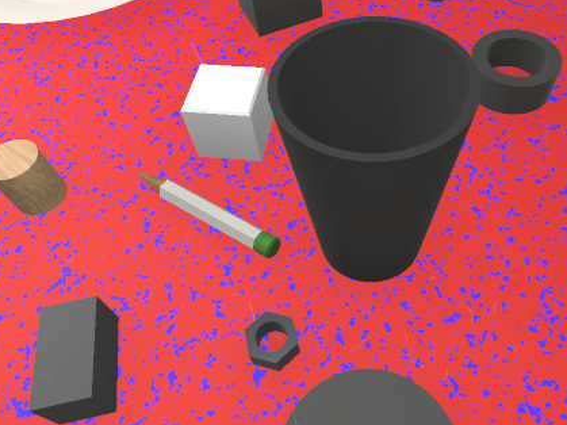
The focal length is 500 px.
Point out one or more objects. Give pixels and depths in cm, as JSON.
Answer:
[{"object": "cylinder", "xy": [25, 176], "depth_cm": 24.3}, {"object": "block", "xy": [76, 362], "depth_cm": 19.1}, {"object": "cup", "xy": [372, 110], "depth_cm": 20.0}, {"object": "pencil", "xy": [215, 215], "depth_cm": 23.6}, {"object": "cube", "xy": [229, 113], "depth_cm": 24.0}, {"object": "nut", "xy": [265, 328], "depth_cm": 20.5}]

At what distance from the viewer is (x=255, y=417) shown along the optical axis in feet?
0.62

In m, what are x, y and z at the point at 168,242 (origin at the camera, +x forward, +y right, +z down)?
(0.242, -0.052, 0.015)

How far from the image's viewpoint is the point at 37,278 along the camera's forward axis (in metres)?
0.24

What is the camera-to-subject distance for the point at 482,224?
22.5 cm

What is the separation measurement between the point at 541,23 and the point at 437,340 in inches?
8.72

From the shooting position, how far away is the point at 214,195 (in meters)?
0.26

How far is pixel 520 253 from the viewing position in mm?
213

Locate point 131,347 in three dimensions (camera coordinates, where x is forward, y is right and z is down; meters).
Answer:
(0.214, -0.061, 0.056)

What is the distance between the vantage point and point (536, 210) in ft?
0.74

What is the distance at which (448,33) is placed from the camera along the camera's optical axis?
0.31 m

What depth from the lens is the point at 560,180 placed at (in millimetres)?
232
